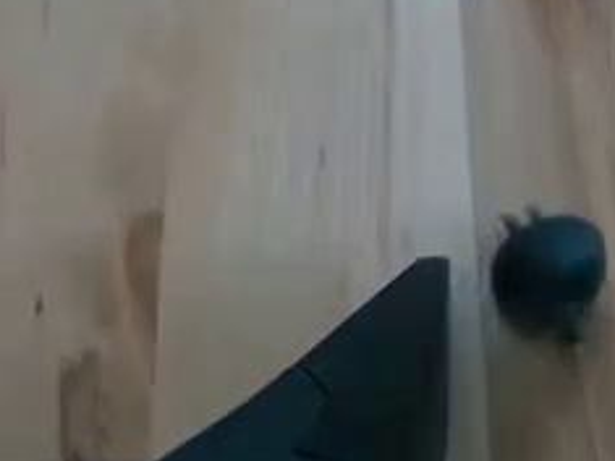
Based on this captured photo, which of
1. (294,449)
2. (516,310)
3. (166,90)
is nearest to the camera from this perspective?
(294,449)

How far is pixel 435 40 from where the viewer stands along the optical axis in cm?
12.5

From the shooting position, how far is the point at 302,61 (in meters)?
0.128

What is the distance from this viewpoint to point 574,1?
0.400ft

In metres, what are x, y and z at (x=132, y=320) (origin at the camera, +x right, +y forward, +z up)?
(-0.023, 0.123, -0.012)

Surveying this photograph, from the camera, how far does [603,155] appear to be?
0.115 m

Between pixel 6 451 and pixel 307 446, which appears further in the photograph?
pixel 6 451

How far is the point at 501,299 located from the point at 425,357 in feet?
0.109

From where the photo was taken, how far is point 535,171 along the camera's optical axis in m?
0.117

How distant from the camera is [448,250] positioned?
117mm

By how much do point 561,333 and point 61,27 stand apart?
0.088 meters

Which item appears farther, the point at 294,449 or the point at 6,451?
the point at 6,451

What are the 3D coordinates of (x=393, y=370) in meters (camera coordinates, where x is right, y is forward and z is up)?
(0.008, 0.075, -0.012)

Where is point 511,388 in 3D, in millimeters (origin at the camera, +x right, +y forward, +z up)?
(27, 111, -21)

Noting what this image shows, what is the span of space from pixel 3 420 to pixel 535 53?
0.088 meters

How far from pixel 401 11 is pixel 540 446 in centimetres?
6.6

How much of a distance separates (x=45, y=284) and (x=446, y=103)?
0.061 meters

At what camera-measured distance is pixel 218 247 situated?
12.4 cm

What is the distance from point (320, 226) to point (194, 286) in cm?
1.9

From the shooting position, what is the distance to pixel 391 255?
0.388 ft

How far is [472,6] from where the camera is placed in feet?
0.410

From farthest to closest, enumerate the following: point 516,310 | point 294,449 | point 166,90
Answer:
point 166,90 > point 516,310 > point 294,449
